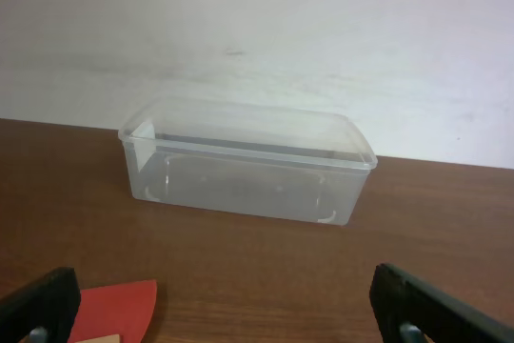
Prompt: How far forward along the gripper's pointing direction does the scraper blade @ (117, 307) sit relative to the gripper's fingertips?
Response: 117mm

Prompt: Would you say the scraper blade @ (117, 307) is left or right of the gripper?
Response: left

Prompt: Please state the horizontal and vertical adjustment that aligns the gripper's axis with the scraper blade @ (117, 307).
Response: 95mm to the left; 150mm down

